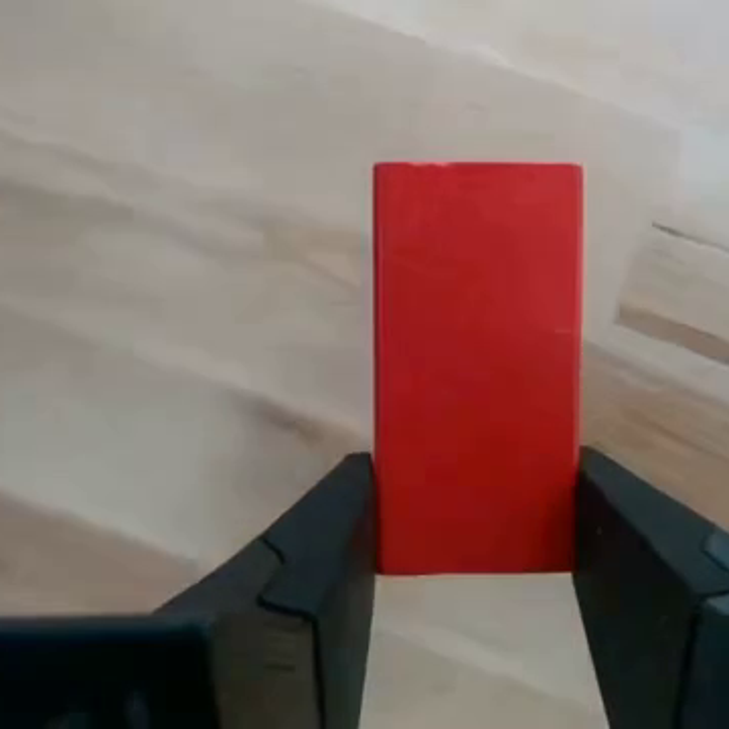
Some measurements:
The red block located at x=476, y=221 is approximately 1.1 inches in width.
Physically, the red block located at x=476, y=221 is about 2.3 inches in length.
